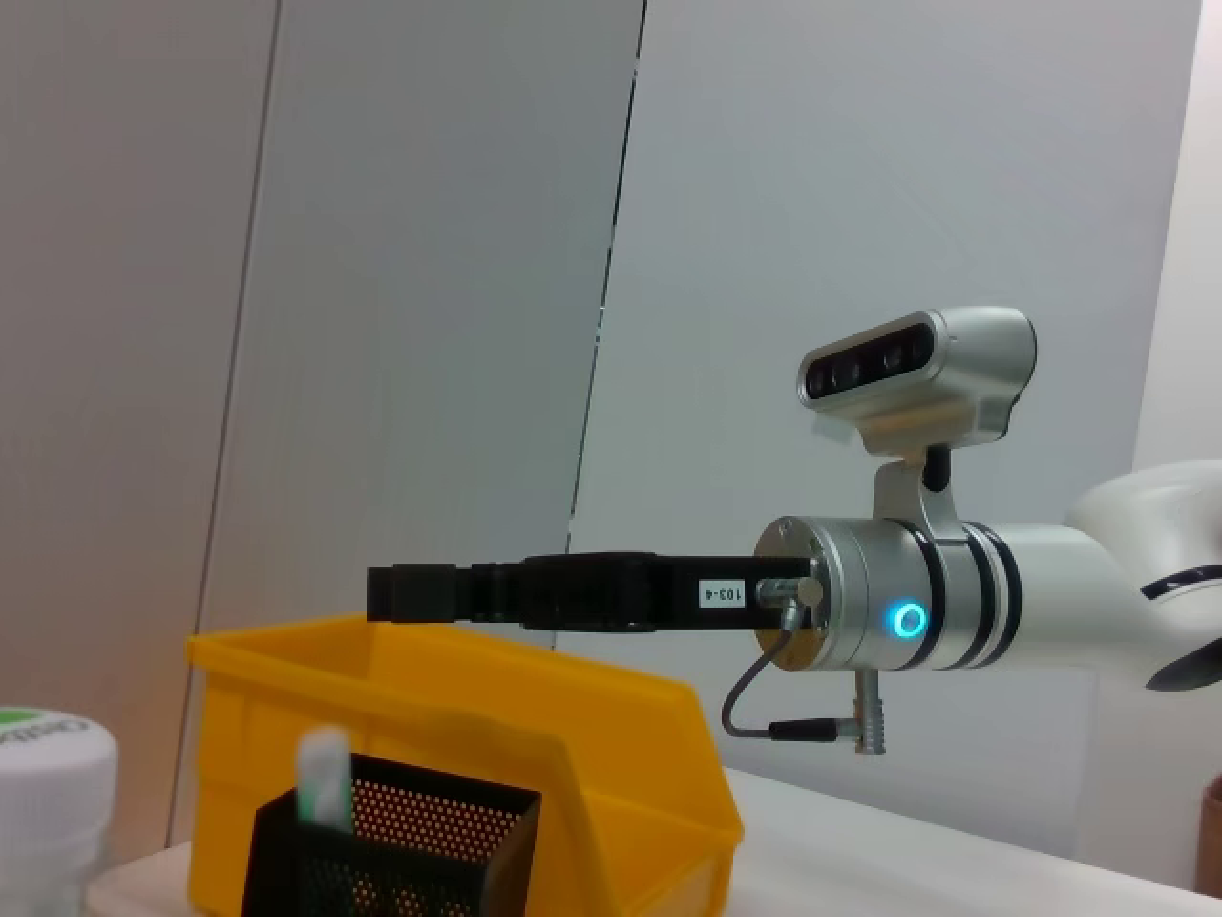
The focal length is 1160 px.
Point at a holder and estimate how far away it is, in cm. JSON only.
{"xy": [392, 856], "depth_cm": 33.5}
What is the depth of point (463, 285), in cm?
76.4
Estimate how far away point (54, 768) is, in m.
0.163
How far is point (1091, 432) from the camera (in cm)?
82.7
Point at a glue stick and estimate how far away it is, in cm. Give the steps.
Location: (321, 774)
Opposite edges: (296, 779), (352, 779)
Span in pixels = 352 - 296 = 56 px
True span ≈ 1.7 cm
Depth = focal length × true span / span in pixels = 1160 × 1.7 / 56 = 35.2 cm
